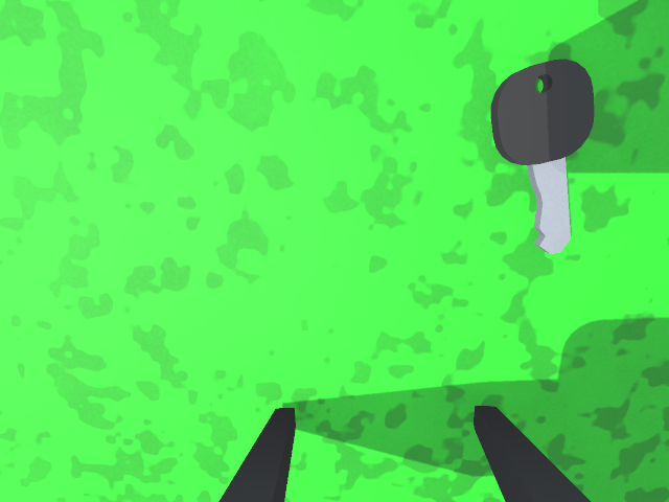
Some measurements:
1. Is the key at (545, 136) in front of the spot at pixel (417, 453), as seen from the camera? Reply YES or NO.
YES
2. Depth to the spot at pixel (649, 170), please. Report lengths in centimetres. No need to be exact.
9
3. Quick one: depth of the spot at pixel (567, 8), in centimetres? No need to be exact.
8
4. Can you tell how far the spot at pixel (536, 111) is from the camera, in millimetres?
80
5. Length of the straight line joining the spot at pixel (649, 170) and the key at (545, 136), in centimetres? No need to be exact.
3
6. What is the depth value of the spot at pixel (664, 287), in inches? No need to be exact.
4
